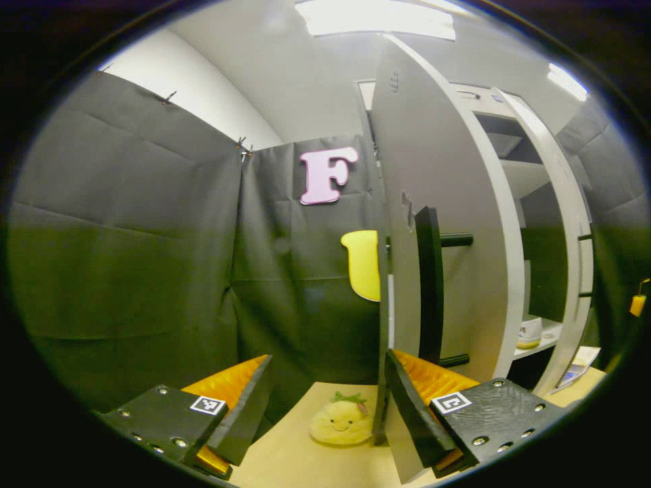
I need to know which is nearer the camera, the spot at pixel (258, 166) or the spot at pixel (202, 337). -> the spot at pixel (202, 337)
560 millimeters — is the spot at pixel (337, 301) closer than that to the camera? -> no
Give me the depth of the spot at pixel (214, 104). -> 1358 millimeters
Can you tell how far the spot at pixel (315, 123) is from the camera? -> 2420 millimeters
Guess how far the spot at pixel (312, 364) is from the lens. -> 876 millimeters
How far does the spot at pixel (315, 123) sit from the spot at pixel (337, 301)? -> 2563 millimeters
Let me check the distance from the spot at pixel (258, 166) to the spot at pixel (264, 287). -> 780 millimeters
